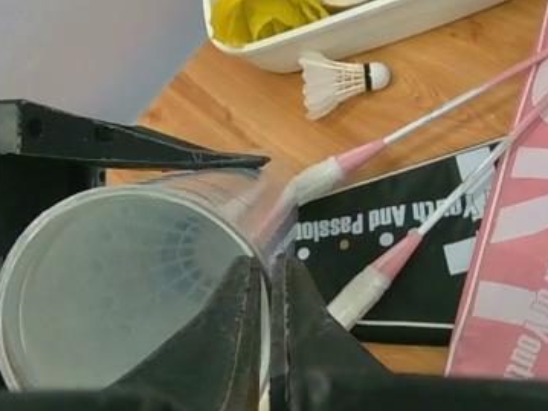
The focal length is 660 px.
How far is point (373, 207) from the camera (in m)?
0.572
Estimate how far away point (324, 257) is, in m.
0.574
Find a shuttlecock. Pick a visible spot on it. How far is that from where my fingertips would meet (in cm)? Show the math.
Where the fingertips would meet: at (238, 270), depth ≈ 14.9 cm
Shuttlecock: at (336, 80), depth ≈ 62.4 cm
Ahead = object depth − fingertip depth = 62.4 − 14.9 = 47.5 cm
Right of the fingertips ≈ 7.4 cm
Down from the fingertips ≈ -12.3 cm
Straight-line distance = √(ahead² + right² + down²) = √(47.5² + 7.4² + (-12.3)²) = 49.6 cm
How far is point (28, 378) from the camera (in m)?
0.153
